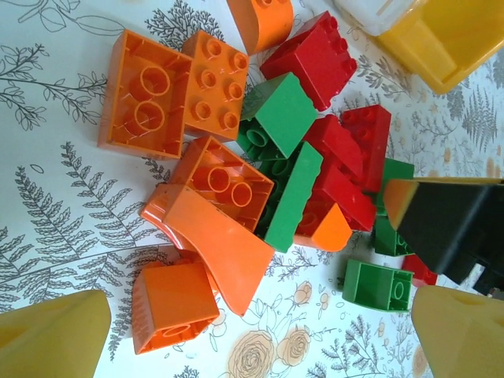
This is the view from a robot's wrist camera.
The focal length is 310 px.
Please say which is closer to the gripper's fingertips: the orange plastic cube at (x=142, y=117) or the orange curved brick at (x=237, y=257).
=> the orange curved brick
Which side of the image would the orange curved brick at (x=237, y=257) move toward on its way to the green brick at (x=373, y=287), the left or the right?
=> right
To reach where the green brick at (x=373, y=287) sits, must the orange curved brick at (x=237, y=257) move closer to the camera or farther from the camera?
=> farther
